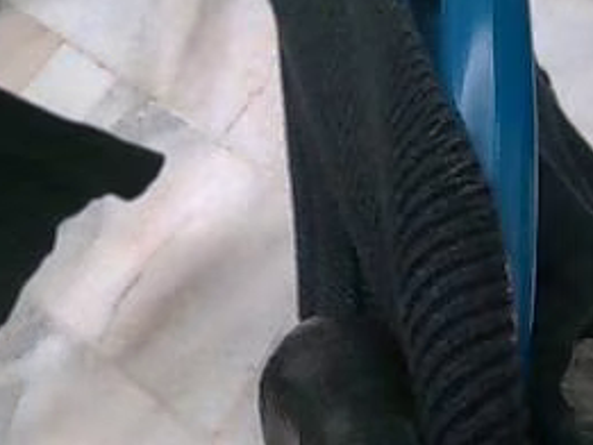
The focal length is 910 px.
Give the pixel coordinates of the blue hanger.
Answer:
(487, 1)

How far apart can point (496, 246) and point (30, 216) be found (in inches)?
31.25

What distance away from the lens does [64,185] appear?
802 mm

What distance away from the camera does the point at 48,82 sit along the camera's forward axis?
1223mm

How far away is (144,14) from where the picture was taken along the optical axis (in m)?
1.182

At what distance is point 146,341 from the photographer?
1034 millimetres

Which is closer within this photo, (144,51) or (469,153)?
(469,153)

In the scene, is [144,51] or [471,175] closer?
[471,175]

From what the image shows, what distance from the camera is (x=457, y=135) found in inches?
3.04

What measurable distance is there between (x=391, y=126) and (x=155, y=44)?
1109mm

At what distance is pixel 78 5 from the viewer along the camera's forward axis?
1.239m

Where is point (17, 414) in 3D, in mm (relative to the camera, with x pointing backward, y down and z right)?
(-1087, 227, -327)

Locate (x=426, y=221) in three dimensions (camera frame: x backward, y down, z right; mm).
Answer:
(-72, 0, 10)

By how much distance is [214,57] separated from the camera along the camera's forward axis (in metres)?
1.112

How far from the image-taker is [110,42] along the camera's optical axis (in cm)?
119.5

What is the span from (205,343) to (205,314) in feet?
0.109

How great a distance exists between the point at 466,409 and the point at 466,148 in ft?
0.075
